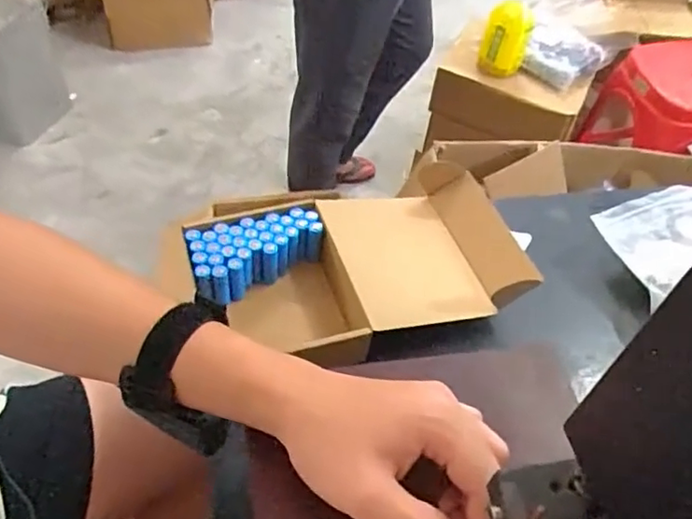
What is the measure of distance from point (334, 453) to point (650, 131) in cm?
142.4

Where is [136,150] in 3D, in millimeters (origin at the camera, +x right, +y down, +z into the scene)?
(-607, -316, 1723)

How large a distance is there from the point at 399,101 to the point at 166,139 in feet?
2.308

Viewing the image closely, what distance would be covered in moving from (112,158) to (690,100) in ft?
5.044

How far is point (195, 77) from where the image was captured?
6.528ft

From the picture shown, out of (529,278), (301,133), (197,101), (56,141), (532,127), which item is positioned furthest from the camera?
(197,101)

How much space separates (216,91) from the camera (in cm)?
193.6

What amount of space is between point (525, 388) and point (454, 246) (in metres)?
0.237

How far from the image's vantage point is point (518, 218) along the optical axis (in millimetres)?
710

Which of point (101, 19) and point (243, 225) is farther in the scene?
point (101, 19)

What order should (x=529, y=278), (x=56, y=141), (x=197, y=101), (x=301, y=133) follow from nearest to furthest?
(x=529, y=278)
(x=301, y=133)
(x=56, y=141)
(x=197, y=101)

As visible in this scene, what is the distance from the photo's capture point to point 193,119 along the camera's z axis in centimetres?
182.9

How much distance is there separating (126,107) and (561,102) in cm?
125.4

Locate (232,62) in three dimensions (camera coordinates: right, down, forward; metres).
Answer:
(-0.387, -0.671, 2.017)

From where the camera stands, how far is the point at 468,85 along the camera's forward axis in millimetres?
1480

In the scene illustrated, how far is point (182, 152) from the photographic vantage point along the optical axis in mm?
1725

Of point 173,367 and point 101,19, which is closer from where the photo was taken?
point 173,367

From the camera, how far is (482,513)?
29.6cm

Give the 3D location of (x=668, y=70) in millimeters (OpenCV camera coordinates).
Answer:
(793, -465, 1460)

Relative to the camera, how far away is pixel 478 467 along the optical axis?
0.951ft

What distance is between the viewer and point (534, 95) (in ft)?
4.852

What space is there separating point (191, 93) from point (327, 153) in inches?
31.79

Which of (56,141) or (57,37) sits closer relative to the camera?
(56,141)
